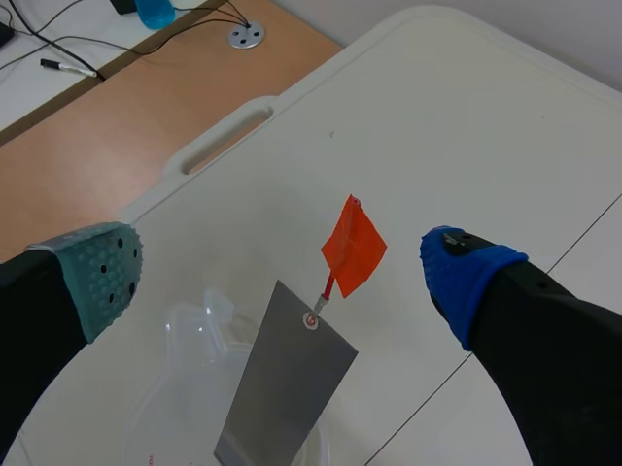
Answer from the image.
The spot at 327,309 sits 278 mm from the camera.
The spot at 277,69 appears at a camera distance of 692 mm.
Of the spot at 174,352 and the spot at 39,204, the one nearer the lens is the spot at 174,352.
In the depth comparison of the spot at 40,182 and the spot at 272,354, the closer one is the spot at 272,354.
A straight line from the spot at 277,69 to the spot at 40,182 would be 454 mm long.
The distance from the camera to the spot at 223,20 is 766 mm.
